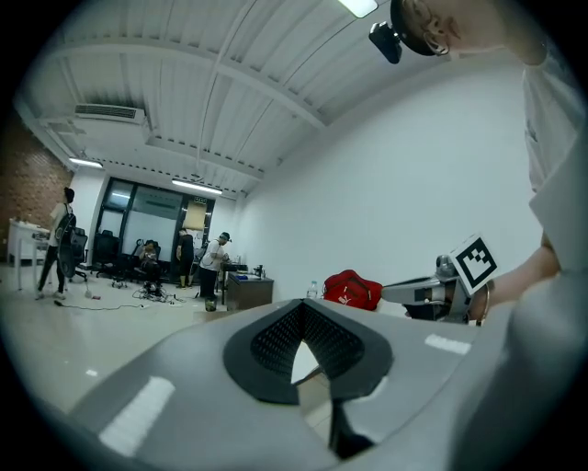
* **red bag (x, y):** (352, 289)
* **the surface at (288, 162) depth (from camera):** 7 ft
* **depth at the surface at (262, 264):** 7 ft
